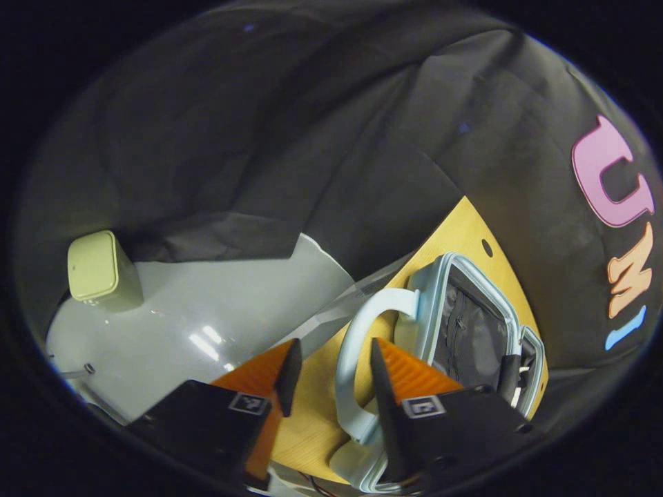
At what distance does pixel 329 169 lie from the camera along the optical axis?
22.33 inches

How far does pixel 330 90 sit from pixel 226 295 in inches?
26.58

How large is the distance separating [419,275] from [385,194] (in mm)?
507

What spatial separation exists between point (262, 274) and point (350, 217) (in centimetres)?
37.4

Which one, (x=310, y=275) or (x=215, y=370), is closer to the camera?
(x=215, y=370)

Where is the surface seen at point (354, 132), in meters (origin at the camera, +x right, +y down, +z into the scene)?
(0.055, -0.335, 0.491)

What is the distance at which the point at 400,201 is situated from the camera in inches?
25.71

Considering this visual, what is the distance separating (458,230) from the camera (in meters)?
0.391

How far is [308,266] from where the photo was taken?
82.3cm

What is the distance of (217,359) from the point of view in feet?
1.651

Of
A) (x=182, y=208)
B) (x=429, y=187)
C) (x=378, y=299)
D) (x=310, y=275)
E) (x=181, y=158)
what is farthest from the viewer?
(x=310, y=275)

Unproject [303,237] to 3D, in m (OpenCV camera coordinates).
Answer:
(-0.113, -0.052, 0.880)

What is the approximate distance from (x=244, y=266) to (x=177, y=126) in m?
0.539

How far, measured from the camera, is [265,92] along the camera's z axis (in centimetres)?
27.1

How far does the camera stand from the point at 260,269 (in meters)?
0.718

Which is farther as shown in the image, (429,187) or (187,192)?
(429,187)

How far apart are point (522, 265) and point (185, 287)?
1.019 metres

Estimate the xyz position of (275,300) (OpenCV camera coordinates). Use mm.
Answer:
(-187, 194, 692)

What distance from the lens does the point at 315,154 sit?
1.653 ft

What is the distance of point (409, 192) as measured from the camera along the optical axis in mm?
626

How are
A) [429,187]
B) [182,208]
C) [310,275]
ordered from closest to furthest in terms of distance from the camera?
[182,208]
[429,187]
[310,275]

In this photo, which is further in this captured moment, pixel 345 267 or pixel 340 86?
pixel 345 267

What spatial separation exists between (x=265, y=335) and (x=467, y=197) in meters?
0.769
